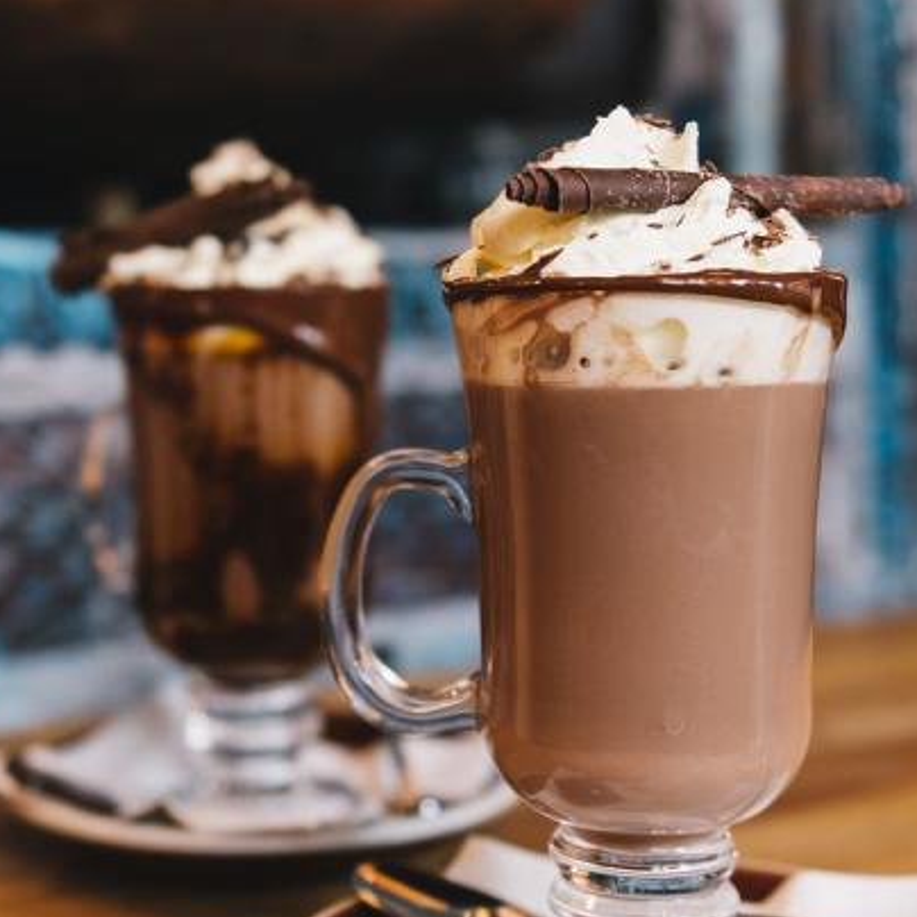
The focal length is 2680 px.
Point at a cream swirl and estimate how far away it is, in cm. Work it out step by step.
Location: (634, 234)
Endpoints: (470, 225), (797, 221)
Span in the image = √((797 - 470)² + (225 - 221)²) = 327 px
Physical span ≈ 6.0 cm
Distance from the camera = focal length × physical span / span in the image = 2680 × 6.0 / 327 = 49.2 cm
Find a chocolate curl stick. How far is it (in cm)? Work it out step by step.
Location: (684, 184)
Endpoints: (502, 189), (906, 194)
Span in the image = √((906 - 502)² + (194 - 189)²) = 404 px
Physical span ≈ 7.3 cm
Distance from the camera = focal length × physical span / span in the image = 2680 × 7.3 / 404 = 48.4 cm
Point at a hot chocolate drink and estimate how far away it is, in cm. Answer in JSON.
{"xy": [627, 559], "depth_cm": 50.7}
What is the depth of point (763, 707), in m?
0.515
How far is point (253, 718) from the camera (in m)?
0.689
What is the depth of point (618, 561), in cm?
50.8
